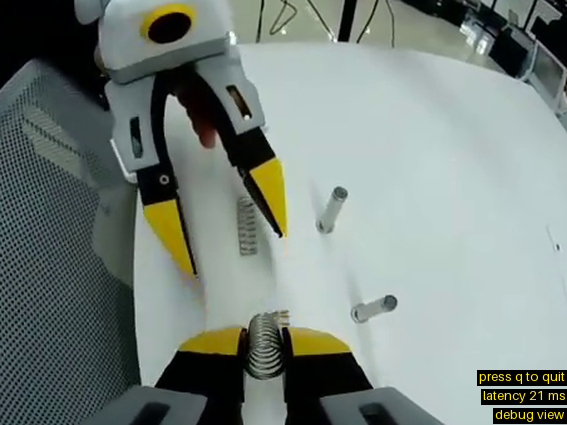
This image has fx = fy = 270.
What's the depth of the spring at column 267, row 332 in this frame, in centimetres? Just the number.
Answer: 11.7
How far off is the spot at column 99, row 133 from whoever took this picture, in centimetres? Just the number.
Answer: 22.6
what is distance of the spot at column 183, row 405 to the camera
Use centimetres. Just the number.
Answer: 4.8
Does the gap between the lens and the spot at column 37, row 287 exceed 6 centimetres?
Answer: yes
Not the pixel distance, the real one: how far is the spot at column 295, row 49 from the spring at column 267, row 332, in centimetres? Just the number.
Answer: 46.0
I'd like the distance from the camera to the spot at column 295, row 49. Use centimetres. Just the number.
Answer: 41.4
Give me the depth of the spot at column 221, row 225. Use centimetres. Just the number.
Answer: 24.0
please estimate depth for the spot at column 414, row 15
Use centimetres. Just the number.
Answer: 256.7
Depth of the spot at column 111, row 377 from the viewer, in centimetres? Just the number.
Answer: 16.4
